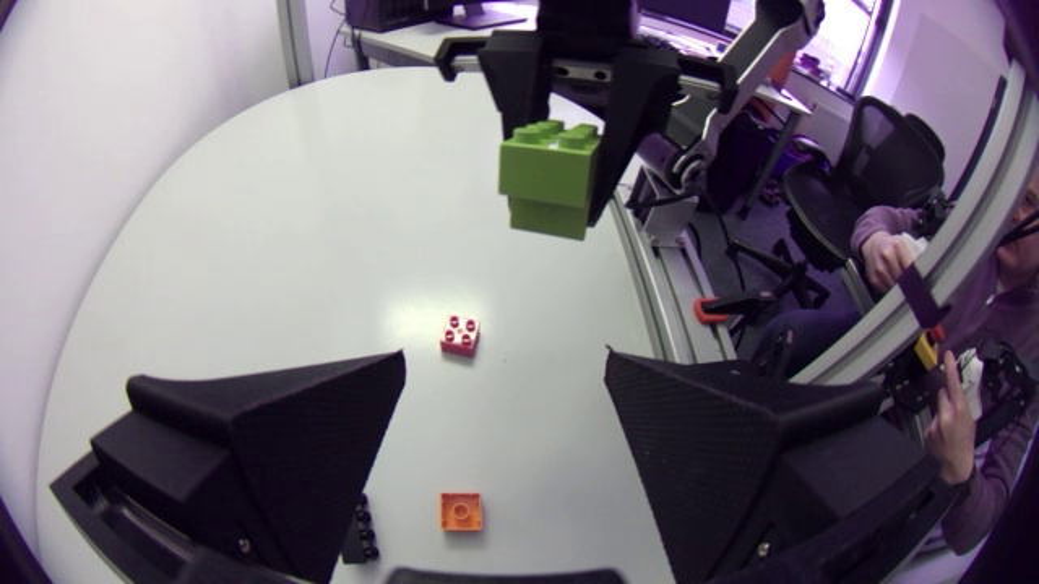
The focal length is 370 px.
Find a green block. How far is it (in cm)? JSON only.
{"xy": [546, 164], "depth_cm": 11.8}
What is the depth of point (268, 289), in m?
0.369
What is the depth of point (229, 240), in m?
0.410
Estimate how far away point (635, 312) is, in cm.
39.2
